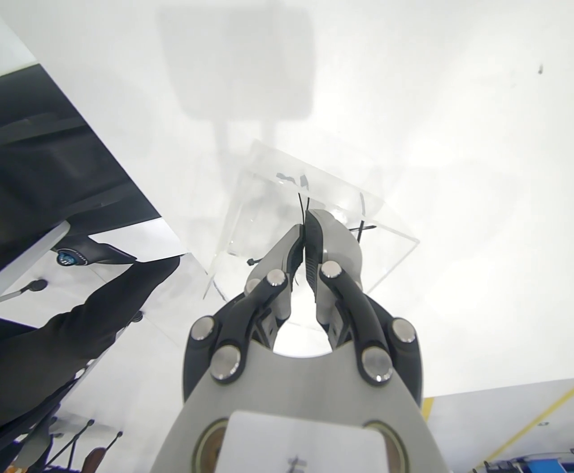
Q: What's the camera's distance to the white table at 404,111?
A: The photo places the white table at 404,111 at a depth of 4.3 inches.
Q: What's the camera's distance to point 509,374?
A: The photo places point 509,374 at a depth of 11.4 inches.
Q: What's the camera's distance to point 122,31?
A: The photo places point 122,31 at a depth of 3.5 inches.
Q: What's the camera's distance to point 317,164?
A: The photo places point 317,164 at a depth of 4.8 inches.
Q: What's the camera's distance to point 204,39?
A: The photo places point 204,39 at a depth of 3.6 inches.
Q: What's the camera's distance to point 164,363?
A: The photo places point 164,363 at a depth of 58.5 inches.
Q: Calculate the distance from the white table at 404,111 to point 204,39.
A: A straight line from the white table at 404,111 to point 204,39 would be 4.1 inches long.
